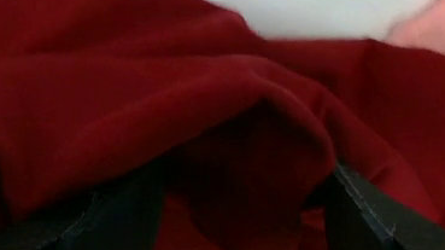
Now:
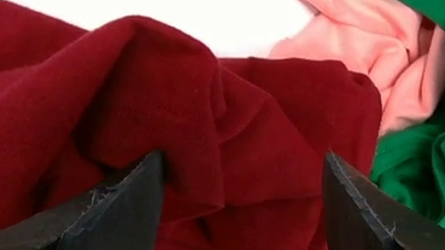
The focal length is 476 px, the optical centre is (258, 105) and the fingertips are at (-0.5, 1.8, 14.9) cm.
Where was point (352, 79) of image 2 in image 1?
out of view
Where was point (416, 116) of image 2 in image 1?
out of view
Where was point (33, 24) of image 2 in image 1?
out of view
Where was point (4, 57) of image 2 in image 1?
[98, 19]
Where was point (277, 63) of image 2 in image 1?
[402, 51]
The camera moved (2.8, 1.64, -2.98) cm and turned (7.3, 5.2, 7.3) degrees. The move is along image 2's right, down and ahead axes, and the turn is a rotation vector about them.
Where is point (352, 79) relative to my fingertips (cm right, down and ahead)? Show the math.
Match in image 1: out of view, so can't triangulate
Depth by eye ≈ 20.7 cm
Right of the camera = (x − centre x) × depth / focal length = (352 − 258) × 20.7 / 476 = 4.1 cm
Down from the camera = (y − centre y) × depth / focal length = (79 − 105) × 20.7 / 476 = -1.1 cm
From the fingertips = (right, down, depth) − fingertips = (4.1, -1.1, 20.7) − (-0.5, 1.8, 14.9) = (4.6, -2.9, 5.8) cm
Would the fingertips close on that exact spot? no
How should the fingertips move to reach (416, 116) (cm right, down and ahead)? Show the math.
Match in image 1: out of view, so can't triangulate
Depth by eye ≈ 24.8 cm
Right of the camera = (x − centre x) × depth / focal length = (416 − 258) × 24.8 / 476 = 8.2 cm
Down from the camera = (y − centre y) × depth / focal length = (116 − 105) × 24.8 / 476 = 0.6 cm
From the fingertips = (right, down, depth) − fingertips = (8.2, 0.6, 24.8) − (-0.5, 1.8, 14.9) = (8.7, -1.2, 9.9) cm
Would the fingertips close on that exact spot? no
